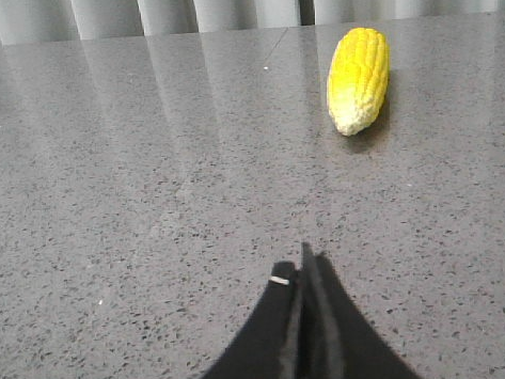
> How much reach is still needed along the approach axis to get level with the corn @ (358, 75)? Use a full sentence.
In the pointing direction, the distance still to close between the jaws and the corn @ (358, 75) is 29.6 centimeters.
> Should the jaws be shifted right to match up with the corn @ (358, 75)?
yep
